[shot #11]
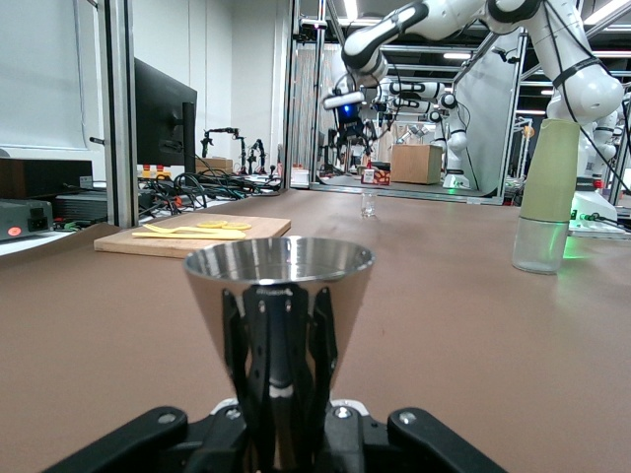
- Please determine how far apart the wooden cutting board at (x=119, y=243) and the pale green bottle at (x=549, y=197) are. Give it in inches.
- 25.5 inches.
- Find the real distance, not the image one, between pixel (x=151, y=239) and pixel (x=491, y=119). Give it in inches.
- 109.0 inches.
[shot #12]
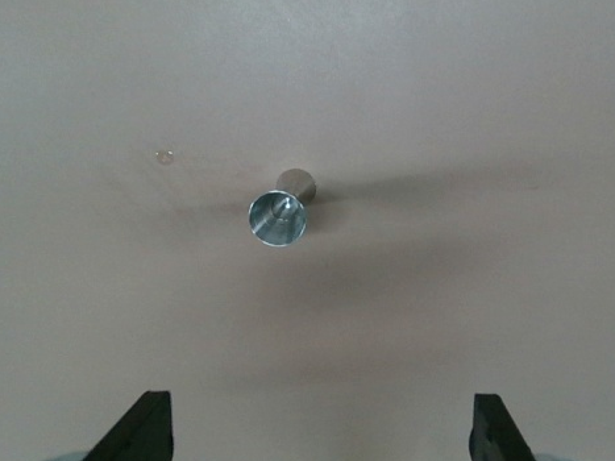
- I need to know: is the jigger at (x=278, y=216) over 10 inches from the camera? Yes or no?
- Yes.
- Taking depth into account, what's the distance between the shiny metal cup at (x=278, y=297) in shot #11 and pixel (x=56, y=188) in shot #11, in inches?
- 33.6 inches.
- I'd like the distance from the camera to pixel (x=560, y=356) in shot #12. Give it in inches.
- 22.0 inches.
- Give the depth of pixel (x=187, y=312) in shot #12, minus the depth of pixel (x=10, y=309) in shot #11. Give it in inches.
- 9.3 inches.
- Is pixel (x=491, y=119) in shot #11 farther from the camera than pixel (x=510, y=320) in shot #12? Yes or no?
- Yes.
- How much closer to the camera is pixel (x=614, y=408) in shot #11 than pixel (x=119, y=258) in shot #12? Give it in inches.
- 12.5 inches.
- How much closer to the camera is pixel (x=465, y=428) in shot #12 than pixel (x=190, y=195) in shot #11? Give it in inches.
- 21.7 inches.
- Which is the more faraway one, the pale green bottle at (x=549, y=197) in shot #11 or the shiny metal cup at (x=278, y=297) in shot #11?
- The pale green bottle.
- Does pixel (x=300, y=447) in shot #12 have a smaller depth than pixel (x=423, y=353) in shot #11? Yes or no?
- No.
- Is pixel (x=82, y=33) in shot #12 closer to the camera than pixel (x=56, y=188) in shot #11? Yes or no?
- Yes.
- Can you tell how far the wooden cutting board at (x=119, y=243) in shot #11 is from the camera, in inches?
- 22.2 inches.
